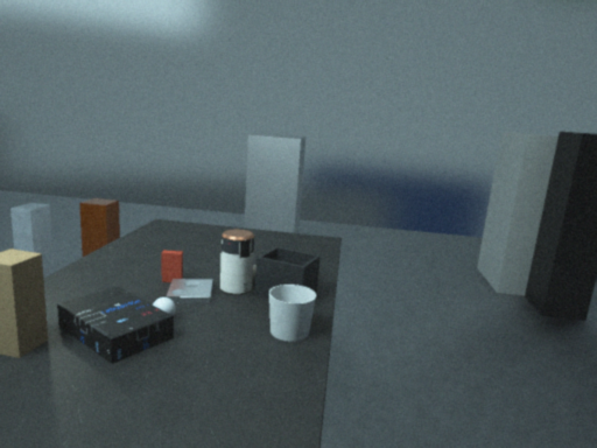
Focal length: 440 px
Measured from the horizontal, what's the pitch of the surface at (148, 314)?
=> 0°
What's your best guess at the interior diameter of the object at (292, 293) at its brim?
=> 8 cm
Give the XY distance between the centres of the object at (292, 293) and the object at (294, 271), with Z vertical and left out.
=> 16 cm
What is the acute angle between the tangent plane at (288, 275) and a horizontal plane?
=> 90°
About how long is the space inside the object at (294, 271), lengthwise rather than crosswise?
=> 9 cm
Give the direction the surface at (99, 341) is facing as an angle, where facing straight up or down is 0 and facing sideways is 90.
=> 90°
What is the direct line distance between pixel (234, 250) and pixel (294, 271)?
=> 13 cm
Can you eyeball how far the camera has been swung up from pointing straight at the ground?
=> 76°
